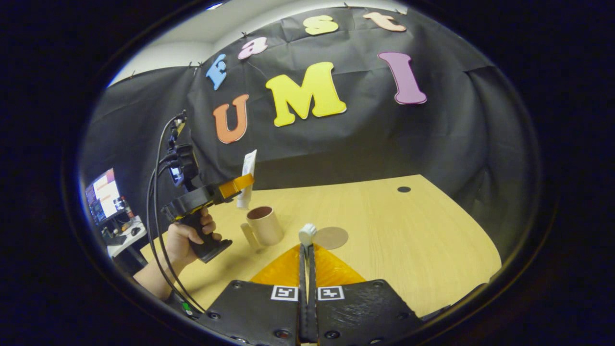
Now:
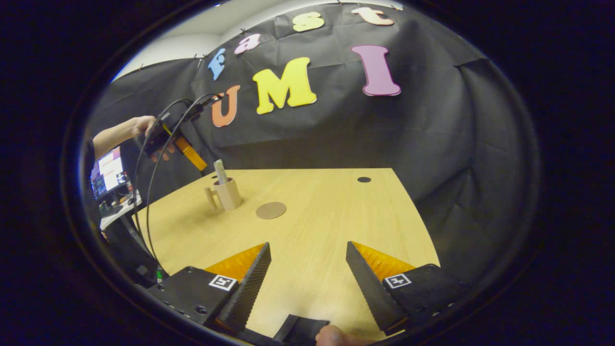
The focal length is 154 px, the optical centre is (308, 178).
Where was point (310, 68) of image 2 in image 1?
[335, 74]
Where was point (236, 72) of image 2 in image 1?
[242, 80]
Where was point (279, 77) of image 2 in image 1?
[299, 83]
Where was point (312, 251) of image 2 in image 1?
[406, 270]
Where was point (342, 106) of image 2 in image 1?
[374, 116]
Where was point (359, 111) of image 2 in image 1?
[392, 120]
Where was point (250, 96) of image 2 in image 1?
[263, 107]
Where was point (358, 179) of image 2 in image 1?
[398, 189]
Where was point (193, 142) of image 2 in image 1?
[196, 161]
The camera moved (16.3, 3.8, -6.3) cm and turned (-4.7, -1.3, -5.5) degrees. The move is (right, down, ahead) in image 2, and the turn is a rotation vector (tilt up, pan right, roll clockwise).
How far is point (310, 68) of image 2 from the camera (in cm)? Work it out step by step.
Same point in image 1: (335, 74)
Lens distortion: too large to triangulate
Depth: about 54.3 cm
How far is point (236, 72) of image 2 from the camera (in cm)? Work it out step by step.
Same point in image 1: (242, 80)
Lens distortion: too large to triangulate
Depth: about 70.4 cm
